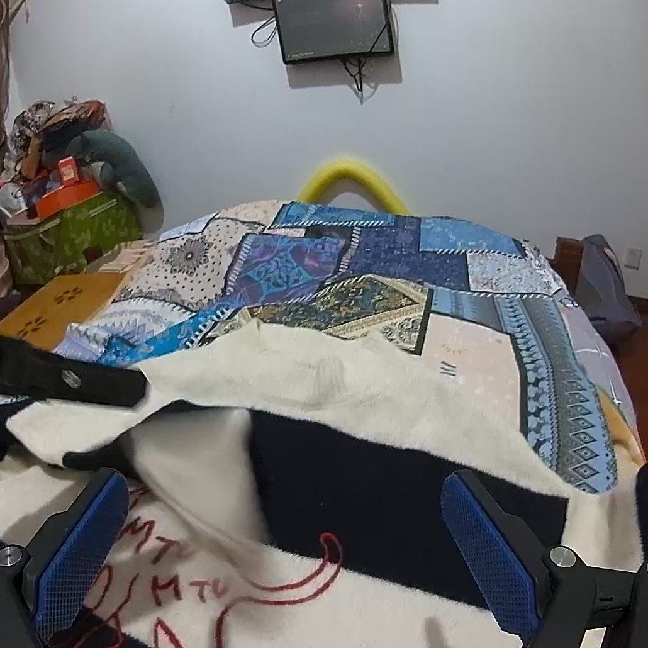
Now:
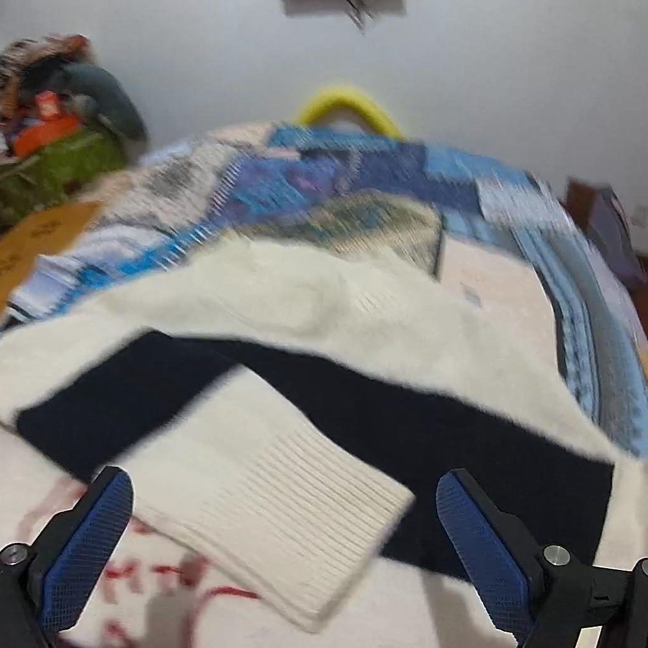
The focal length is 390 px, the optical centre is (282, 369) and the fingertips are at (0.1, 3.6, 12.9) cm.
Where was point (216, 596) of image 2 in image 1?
[241, 602]
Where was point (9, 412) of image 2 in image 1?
[59, 462]
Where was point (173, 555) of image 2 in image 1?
[207, 573]
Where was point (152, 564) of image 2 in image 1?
[191, 580]
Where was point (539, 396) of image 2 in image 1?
[500, 450]
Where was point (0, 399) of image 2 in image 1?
[50, 450]
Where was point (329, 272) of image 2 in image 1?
[327, 352]
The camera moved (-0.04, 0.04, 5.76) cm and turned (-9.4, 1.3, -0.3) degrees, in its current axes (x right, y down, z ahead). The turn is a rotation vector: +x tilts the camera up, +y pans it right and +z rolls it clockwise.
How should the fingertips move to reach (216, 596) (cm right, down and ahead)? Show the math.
Match in image 1: (241, 602)
Lens distortion: too large to triangulate
Depth ≈ 13.5 cm
Right of the camera ≈ -2.7 cm
Down from the camera ≈ 9.0 cm
Offset = (right, down, depth) - fingertips = (-2.7, 9.0, 13.5) - (0.1, 3.6, 12.9) = (-2.8, 5.4, 0.6) cm
Between the fingers? no
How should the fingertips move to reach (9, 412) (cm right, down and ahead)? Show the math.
Match in image 1: (59, 462)
Lens distortion: too large to triangulate
Depth ≈ 21.2 cm
Right of the camera ≈ -18.2 cm
Down from the camera ≈ 2.8 cm
Offset = (right, down, depth) - fingertips = (-18.2, 2.8, 21.2) - (0.1, 3.6, 12.9) = (-18.3, -0.8, 8.3) cm
Between the fingers? no
